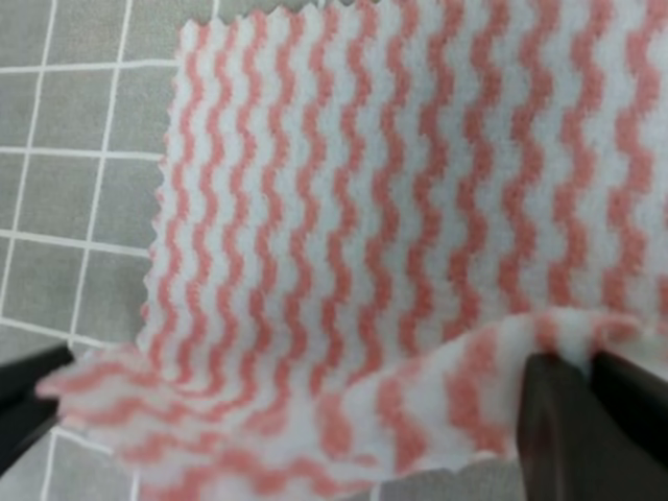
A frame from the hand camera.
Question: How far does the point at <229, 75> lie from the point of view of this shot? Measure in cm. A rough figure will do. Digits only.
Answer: 24

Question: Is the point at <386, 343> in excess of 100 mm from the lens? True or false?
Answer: True.

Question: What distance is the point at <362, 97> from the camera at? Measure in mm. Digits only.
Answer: 215

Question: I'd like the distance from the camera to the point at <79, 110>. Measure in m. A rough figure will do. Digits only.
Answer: 0.28

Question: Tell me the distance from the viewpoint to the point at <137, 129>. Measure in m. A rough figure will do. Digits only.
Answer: 0.26

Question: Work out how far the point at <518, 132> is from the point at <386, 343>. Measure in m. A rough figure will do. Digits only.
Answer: 0.08

